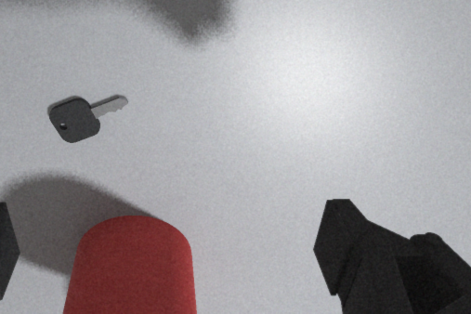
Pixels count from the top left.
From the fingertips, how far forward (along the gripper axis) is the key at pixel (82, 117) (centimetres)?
Looks like 8.7 cm.
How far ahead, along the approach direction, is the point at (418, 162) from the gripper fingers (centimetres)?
Close to 9.2 cm.
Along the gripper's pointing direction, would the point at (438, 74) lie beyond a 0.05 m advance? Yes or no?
yes
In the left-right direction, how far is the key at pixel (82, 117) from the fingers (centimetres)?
Roughly 4.4 cm to the left.
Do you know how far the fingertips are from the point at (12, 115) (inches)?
I estimate 4.7 in.
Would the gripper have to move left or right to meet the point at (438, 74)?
Confirmed: right.
